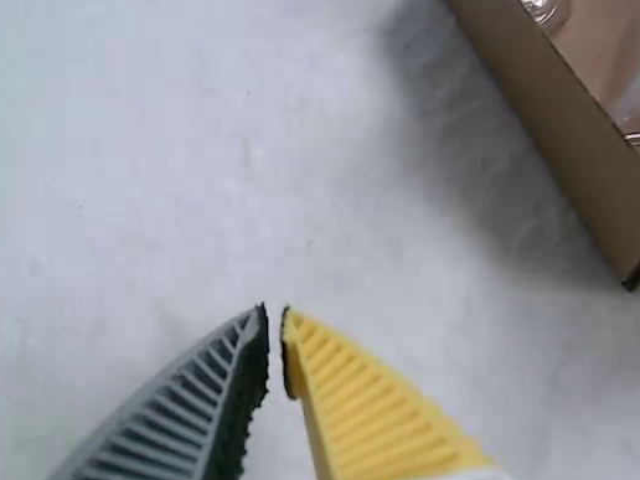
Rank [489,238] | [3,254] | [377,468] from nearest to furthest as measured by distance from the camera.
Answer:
1. [377,468]
2. [489,238]
3. [3,254]

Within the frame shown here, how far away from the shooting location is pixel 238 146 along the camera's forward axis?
0.220 m

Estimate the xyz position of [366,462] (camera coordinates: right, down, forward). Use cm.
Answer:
(0.7, 3.4, 8.8)

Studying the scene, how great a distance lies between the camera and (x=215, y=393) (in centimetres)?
10.2

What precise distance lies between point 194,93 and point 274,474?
0.152m

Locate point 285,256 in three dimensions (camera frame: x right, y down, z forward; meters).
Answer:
(-0.012, 0.006, 0.199)

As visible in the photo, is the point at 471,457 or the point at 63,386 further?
the point at 63,386

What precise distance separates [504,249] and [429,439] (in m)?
0.105

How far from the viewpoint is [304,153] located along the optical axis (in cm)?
21.3

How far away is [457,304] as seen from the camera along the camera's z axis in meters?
0.182

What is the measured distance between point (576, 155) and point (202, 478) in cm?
13.8

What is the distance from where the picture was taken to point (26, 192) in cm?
23.1

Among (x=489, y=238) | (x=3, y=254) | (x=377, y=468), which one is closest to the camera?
(x=377, y=468)

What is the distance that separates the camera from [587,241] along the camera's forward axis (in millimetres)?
181

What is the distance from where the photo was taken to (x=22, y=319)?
0.208m

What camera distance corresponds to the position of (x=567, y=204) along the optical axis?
187 millimetres

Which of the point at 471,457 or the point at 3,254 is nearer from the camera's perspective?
the point at 471,457

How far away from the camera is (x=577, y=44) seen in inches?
7.96

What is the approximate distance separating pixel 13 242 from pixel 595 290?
0.214 meters

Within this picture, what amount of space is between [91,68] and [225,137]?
83 mm

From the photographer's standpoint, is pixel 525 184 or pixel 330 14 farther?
pixel 330 14

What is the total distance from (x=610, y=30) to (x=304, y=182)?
12.3 centimetres

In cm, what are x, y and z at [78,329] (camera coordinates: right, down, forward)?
(-8.7, 3.2, 20.1)
